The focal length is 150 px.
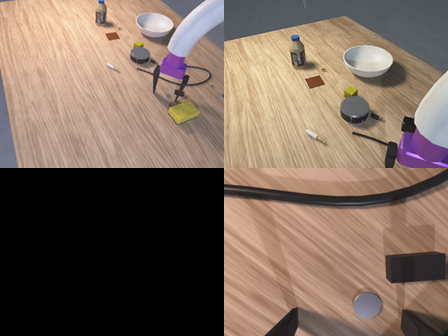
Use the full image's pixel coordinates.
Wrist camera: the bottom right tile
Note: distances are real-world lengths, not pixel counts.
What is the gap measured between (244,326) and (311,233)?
9.1cm

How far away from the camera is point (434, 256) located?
99 mm

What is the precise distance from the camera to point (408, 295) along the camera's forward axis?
0.114m

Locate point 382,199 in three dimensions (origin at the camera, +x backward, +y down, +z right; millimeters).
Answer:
(-97, -34, 30)

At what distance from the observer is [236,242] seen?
107 millimetres

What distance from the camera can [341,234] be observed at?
0.107 meters

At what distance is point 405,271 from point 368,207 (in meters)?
0.051

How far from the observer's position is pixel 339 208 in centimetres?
10.4

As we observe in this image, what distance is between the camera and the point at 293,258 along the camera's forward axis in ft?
0.358

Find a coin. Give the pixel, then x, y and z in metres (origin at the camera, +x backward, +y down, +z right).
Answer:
[366,304], at (-0.112, 0.040, 0.023)

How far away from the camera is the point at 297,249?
0.355 ft

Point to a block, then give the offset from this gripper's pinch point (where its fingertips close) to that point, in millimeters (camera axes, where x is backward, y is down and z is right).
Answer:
[415,267], offset (15, -41, 43)

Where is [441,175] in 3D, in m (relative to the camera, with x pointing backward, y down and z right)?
(-0.095, -0.049, 0.067)

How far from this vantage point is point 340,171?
0.101 m
